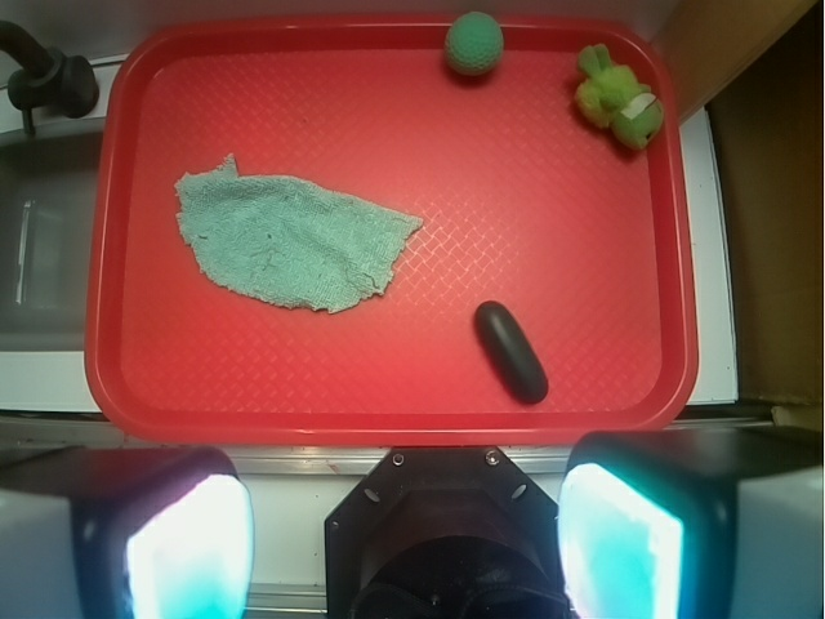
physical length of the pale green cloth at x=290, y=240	16.3 cm
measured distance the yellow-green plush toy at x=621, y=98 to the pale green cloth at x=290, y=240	24.6 cm
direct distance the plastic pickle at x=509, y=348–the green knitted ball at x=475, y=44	21.0 cm
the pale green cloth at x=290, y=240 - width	9.0 cm
